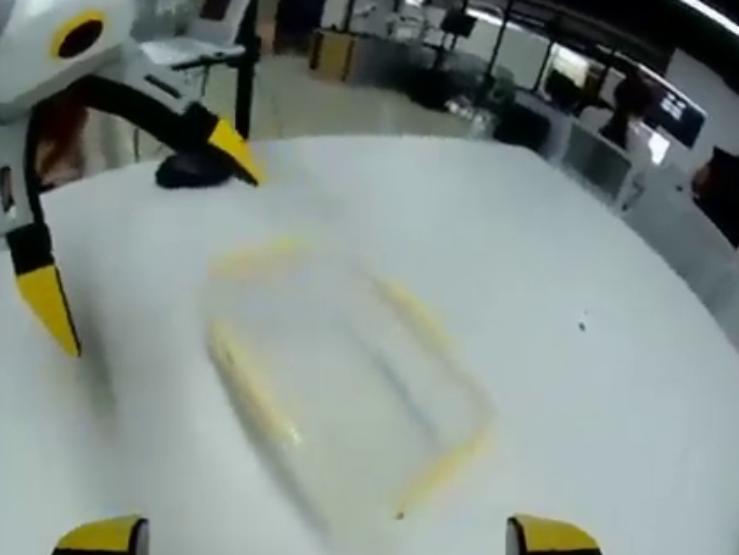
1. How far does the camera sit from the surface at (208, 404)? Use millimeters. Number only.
218
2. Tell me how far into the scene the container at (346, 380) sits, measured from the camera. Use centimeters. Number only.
26.0
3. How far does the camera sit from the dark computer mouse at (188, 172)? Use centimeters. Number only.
41.1
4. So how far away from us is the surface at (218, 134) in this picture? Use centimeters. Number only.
20.2
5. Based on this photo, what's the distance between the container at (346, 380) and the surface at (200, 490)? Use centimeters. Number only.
12.8
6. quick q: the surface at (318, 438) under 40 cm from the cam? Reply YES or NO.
YES.
